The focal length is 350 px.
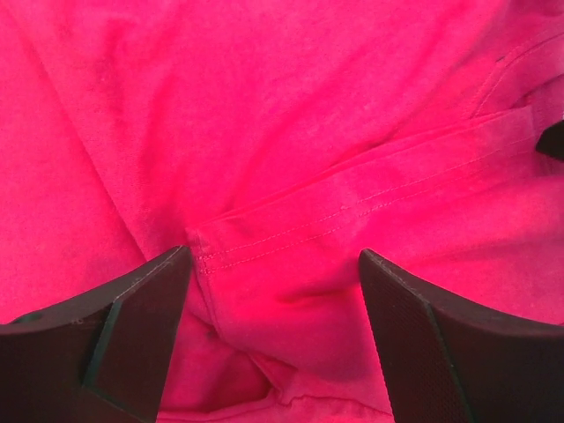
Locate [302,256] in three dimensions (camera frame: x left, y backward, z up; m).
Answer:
(-0.012, -0.153, -0.019)

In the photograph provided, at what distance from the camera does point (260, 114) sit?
15.6cm

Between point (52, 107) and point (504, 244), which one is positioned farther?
point (504, 244)

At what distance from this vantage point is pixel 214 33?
6.03 inches

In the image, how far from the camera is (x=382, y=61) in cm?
16.9

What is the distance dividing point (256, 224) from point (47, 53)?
112 mm

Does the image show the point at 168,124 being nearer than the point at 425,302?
No

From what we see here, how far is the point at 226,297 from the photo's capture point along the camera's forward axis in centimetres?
14.7

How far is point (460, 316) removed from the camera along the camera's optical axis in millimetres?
76

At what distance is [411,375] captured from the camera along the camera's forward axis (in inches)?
3.61

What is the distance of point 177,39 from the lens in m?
0.15

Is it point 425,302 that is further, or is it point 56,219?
point 56,219

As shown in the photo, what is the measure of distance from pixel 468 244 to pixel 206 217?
0.13m

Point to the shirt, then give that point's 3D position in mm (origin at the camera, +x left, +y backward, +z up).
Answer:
(352, 202), at (-35, -158, 6)

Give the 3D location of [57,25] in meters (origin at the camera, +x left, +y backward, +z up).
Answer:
(0.089, -0.140, 0.077)

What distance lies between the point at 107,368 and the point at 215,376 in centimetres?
8.4

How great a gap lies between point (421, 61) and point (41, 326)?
0.612 ft

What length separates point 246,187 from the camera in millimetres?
155
